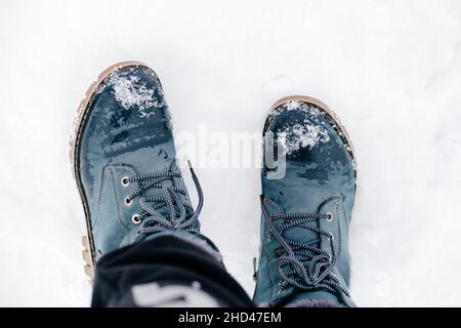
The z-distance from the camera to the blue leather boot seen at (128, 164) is 86.6 centimetres.
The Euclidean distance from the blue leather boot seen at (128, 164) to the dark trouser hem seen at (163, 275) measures 24.8 centimetres.
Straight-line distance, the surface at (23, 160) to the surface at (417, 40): 50.3 centimetres.
